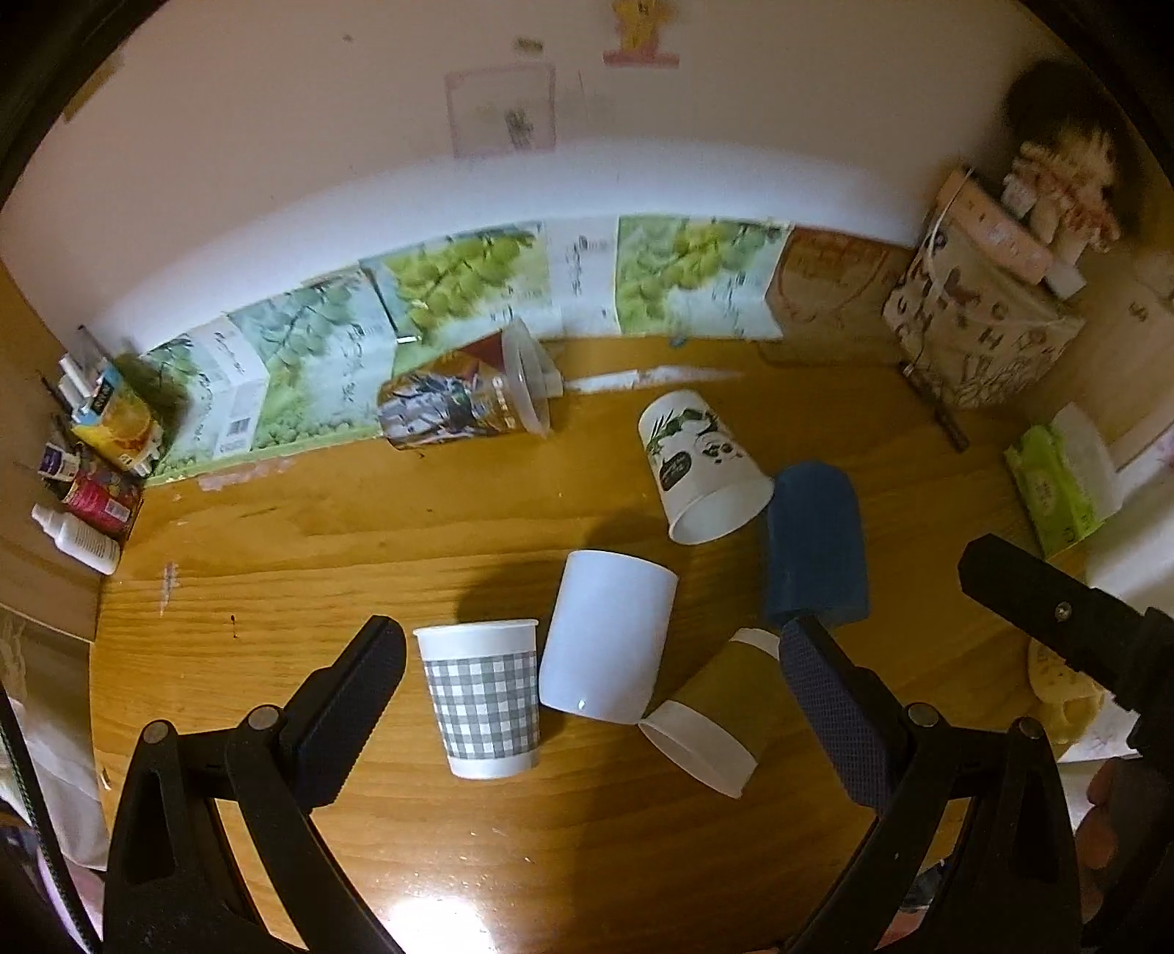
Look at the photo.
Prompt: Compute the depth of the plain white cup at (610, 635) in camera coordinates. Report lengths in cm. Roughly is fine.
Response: 23 cm.

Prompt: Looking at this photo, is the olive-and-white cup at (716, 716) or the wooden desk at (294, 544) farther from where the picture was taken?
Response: The wooden desk.

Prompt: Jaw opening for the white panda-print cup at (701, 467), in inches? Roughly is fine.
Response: 2 in.

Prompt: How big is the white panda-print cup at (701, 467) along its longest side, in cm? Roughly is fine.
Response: 10 cm.

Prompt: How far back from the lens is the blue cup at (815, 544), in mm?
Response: 243 mm.

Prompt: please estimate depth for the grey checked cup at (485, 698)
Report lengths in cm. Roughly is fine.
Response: 20 cm.

